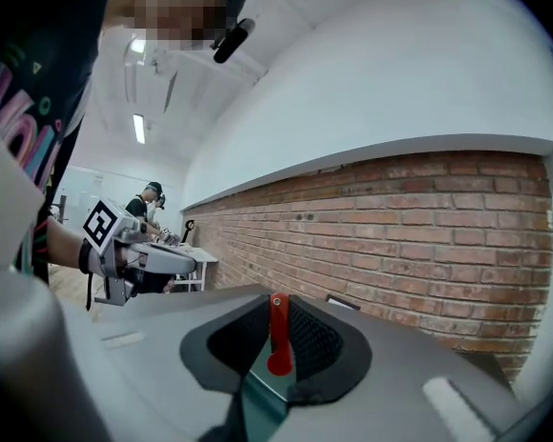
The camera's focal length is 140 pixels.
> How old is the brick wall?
I can't tell the wall's age from the photo.
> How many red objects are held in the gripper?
There is one red object in the gripper.
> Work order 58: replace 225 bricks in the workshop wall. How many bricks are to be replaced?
The work order says 225 bricks are to be replaced.
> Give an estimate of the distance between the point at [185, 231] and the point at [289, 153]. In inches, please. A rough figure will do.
91
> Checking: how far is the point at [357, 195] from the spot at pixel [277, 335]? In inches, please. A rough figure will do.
23
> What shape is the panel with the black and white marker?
The panel with the marker is square.
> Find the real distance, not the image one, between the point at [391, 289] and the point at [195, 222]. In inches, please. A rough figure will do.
112
